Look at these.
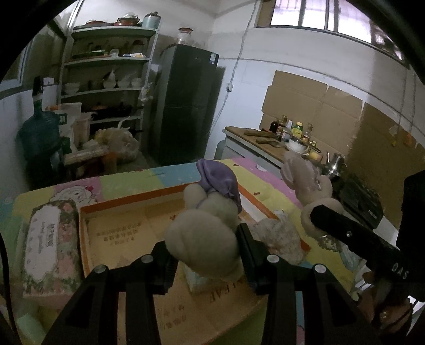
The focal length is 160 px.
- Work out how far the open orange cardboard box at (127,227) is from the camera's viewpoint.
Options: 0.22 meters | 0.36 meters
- 0.22 meters
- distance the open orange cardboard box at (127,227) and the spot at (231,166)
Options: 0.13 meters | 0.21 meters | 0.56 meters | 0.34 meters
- 0.34 meters
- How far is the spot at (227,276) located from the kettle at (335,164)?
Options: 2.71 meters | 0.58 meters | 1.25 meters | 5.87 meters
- 1.25 meters
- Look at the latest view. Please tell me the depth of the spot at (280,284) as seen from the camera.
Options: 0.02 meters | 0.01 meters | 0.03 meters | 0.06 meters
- 0.06 meters
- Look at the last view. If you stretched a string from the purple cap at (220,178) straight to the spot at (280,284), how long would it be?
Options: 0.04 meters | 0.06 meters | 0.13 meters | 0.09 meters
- 0.09 meters
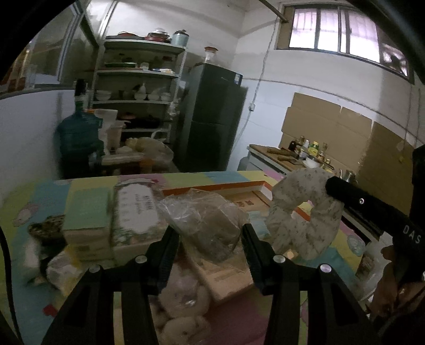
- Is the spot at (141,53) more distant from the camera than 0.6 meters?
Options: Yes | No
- Yes
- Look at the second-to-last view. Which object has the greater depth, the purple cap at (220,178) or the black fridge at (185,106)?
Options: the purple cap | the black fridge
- the black fridge
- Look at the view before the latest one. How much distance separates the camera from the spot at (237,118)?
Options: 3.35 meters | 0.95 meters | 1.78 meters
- 1.78 meters
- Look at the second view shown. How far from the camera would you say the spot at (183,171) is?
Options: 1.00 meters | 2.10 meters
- 2.10 meters
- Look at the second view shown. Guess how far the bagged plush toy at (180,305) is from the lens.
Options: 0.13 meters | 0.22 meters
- 0.13 meters
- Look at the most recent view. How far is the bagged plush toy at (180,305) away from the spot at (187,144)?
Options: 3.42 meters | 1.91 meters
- 1.91 meters
